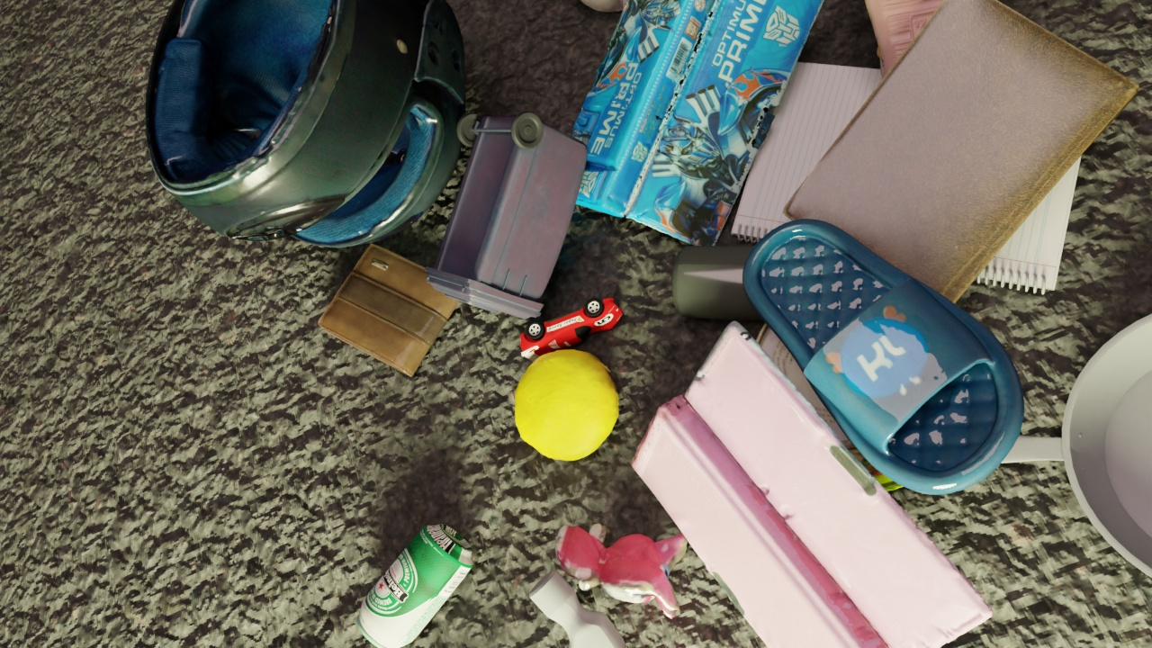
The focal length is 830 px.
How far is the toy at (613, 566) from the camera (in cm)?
63.4
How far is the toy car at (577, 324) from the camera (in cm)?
71.1
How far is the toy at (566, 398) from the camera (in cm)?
69.1
